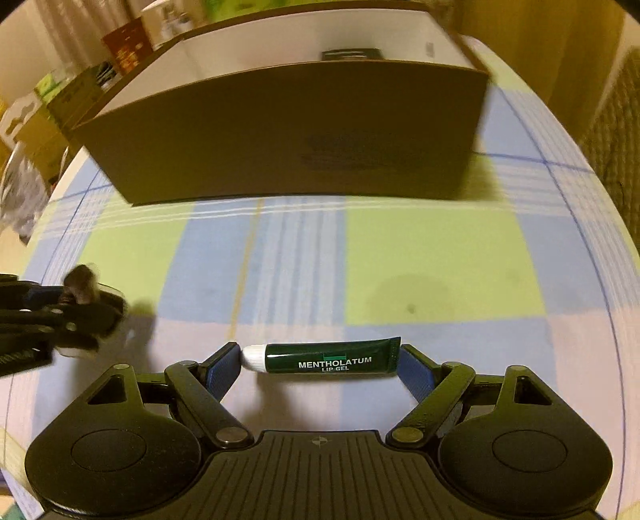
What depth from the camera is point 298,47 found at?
0.312 metres

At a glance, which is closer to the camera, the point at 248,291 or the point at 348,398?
the point at 348,398

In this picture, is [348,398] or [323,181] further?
[323,181]

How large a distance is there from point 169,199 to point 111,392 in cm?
24.1

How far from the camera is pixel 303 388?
0.169 metres

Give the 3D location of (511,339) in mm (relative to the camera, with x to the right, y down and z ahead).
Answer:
(126, 41, 165)

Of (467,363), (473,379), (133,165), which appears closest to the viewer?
(473,379)

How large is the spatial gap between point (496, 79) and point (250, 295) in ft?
1.550

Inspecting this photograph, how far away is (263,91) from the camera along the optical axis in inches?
6.20

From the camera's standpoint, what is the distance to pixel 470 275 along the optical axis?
7.54 inches

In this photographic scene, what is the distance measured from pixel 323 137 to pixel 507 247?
160 millimetres

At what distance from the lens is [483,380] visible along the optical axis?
3.19 inches

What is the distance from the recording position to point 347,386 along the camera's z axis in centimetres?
16.8

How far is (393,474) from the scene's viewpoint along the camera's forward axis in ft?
0.147

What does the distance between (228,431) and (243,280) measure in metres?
0.163

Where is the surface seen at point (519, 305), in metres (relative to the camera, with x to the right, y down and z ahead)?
(0.140, 0.020, 0.175)

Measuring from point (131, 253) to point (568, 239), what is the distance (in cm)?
39.9

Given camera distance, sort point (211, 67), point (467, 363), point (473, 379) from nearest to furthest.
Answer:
point (473, 379), point (467, 363), point (211, 67)

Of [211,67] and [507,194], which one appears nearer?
[507,194]

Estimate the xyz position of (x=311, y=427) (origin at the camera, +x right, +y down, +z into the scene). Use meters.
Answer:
(-0.004, 0.086, 0.157)

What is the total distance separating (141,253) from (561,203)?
40.1 cm

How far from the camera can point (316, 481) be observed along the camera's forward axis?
4.4 cm

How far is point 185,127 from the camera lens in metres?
0.185
